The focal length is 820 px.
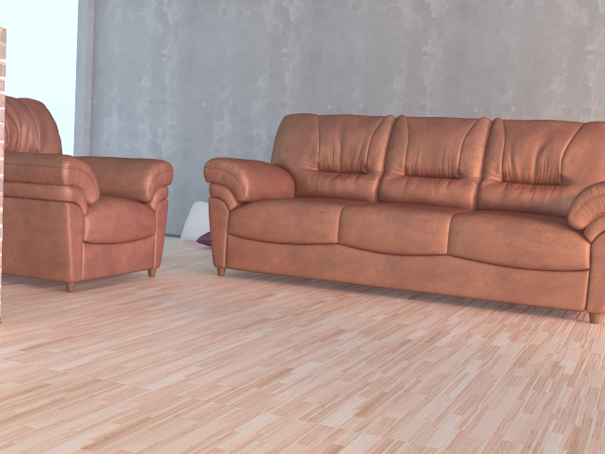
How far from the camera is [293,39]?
6.17 meters

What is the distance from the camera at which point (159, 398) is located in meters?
2.15

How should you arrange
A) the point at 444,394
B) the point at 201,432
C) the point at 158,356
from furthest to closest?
the point at 158,356 > the point at 444,394 > the point at 201,432

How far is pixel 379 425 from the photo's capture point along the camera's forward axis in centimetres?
207

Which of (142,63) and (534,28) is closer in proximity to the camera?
(534,28)

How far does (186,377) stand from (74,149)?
192 inches

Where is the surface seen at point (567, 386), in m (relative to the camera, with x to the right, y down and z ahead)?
(0.82, 0.50, 2.62)

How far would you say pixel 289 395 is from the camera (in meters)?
2.29

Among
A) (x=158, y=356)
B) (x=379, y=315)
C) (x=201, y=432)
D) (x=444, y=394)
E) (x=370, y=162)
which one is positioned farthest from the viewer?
(x=370, y=162)

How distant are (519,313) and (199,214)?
2.93 metres

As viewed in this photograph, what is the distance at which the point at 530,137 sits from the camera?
4.60 meters

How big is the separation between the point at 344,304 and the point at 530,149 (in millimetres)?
1453

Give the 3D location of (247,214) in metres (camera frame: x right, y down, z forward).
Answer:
(-0.30, -0.07, 4.42)

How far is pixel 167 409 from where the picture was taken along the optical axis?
2.06 metres

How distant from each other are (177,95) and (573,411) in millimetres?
4835

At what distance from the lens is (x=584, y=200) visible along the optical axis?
3.79 meters

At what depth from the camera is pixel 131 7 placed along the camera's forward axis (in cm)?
669

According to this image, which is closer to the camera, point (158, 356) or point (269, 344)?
point (158, 356)

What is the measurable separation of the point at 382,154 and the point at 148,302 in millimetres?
1889

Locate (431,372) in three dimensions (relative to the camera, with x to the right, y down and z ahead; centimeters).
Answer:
(41, 47, 267)

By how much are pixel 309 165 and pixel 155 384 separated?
2.91 metres

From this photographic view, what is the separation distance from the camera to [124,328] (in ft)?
9.87

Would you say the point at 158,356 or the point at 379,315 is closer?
the point at 158,356
